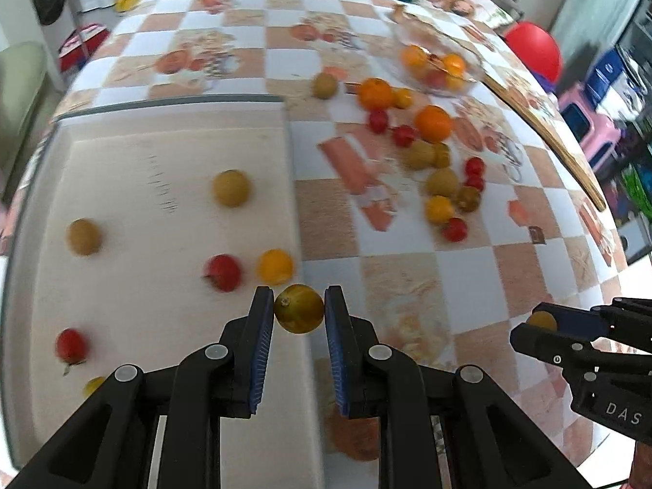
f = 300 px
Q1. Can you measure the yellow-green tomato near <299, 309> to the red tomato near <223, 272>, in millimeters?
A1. 69 millimeters

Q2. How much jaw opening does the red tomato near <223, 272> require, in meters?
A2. 0.024 meters

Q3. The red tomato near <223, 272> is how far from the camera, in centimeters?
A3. 16.9 centimeters

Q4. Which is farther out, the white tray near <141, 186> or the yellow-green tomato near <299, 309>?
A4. The white tray

